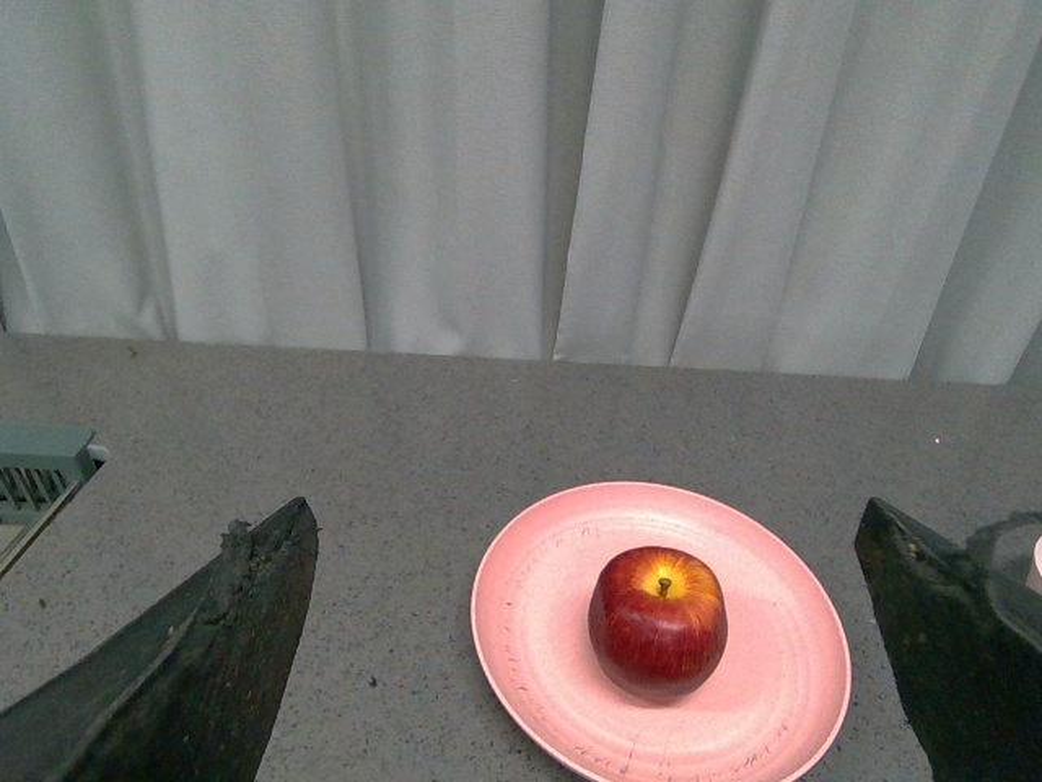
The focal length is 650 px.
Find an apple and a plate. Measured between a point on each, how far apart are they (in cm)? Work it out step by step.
Apple: pixel (656, 619), depth: about 33.8 cm
Plate: pixel (761, 720), depth: about 36.7 cm
Gap in the image plane: about 9.5 cm
Depth gap = 36.7 - 33.8 = 2.9 cm
Straight-line distance = sqrt(gap in the image plane^2 + depth gap^2) = sqrt(9.5^2 + 2.9^2) = 9.9 cm
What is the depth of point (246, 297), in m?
0.681
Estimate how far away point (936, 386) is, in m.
0.712
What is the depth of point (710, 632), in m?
0.339
